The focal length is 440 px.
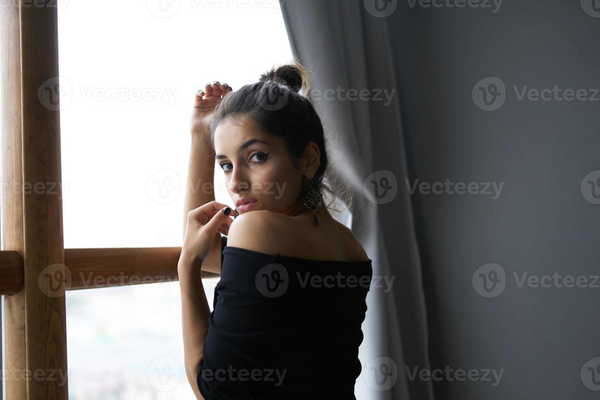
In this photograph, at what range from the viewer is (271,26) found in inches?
63.4

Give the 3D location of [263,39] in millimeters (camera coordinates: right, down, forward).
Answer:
(-131, -574, 1579)

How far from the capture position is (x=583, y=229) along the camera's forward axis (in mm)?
1606

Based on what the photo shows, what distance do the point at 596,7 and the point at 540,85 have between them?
1.06ft

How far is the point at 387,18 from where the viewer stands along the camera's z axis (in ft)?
6.18

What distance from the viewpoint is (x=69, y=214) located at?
1.07 metres

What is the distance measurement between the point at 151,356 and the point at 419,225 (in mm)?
1160

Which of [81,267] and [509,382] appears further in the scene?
[509,382]

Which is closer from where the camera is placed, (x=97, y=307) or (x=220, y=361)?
(x=220, y=361)

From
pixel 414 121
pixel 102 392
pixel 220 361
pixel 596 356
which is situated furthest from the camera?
pixel 414 121

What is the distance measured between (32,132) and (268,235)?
50cm

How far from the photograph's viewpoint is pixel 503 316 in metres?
1.71

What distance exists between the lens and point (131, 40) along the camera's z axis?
121cm

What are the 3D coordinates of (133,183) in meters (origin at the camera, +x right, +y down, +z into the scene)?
(-0.46, -0.05, 1.21)

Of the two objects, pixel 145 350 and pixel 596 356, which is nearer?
pixel 145 350

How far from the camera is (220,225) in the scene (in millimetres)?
1089

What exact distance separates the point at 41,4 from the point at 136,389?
3.11ft

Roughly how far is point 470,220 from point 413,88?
61 centimetres

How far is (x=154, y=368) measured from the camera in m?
1.23

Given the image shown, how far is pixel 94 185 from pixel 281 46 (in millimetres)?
871

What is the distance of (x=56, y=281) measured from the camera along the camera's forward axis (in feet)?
2.83

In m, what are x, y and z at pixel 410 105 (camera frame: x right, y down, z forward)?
(0.48, -0.41, 1.90)

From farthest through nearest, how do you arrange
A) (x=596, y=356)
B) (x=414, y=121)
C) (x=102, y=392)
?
(x=414, y=121), (x=596, y=356), (x=102, y=392)
